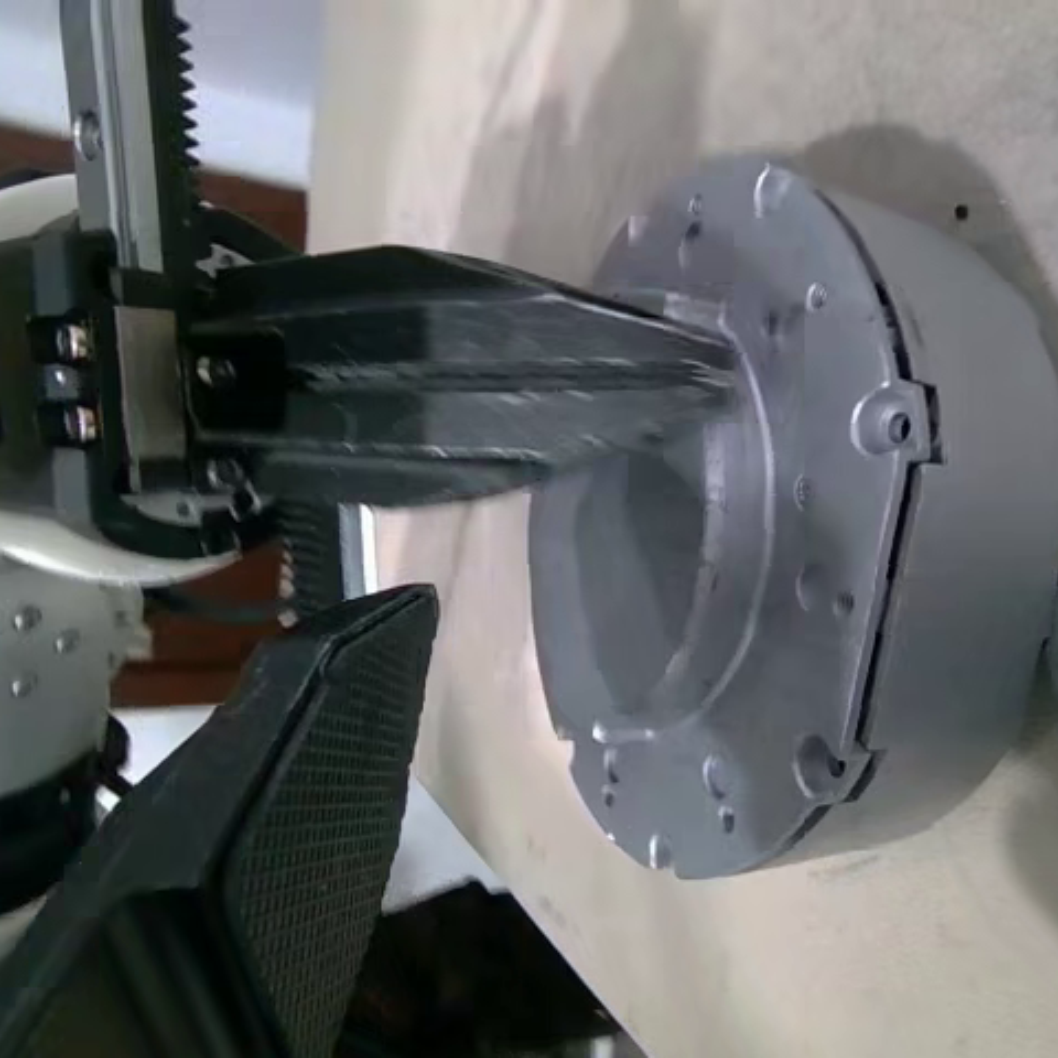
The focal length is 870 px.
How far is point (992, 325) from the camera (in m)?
0.087
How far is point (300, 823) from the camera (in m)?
0.068
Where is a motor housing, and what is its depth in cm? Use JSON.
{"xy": [838, 530], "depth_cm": 8.4}
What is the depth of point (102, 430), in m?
0.111
